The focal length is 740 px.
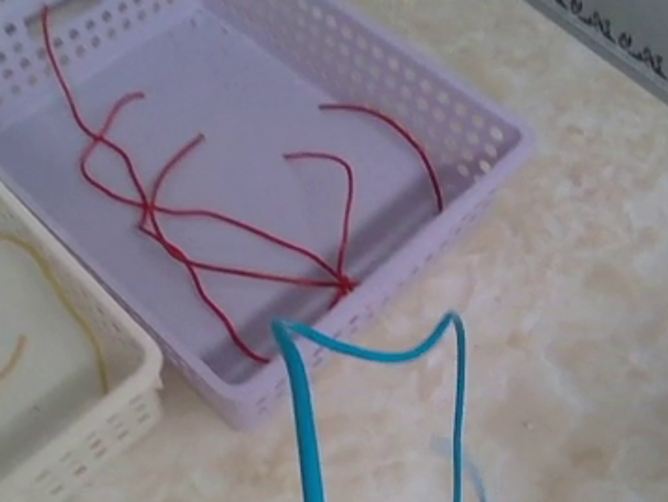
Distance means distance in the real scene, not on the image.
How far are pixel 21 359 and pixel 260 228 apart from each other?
6.93 inches

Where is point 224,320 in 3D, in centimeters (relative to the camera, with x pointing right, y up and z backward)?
(-6.9, -4.4, -46.4)

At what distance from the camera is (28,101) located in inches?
21.84

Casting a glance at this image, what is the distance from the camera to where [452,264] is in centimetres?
50.1

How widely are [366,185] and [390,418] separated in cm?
17.7

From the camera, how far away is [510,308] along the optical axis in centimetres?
48.3

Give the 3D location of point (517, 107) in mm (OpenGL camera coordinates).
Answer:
(143, 111, -588)

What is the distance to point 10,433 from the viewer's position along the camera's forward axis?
418 mm

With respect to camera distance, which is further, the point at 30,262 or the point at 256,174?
the point at 256,174

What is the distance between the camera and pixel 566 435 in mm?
434

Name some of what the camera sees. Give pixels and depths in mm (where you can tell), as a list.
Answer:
- lilac basket (480, 122): 480 mm
- thin blue cable (387, 357)

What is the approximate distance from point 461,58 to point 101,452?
1.373 feet

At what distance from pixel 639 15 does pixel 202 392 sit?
51.5 centimetres

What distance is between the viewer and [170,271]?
0.485 metres

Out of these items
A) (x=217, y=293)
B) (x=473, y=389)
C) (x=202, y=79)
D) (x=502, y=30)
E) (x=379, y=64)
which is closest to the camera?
(x=473, y=389)

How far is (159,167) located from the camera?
0.535 m

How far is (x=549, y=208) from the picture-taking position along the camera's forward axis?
1.746ft

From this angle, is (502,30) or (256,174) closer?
(256,174)
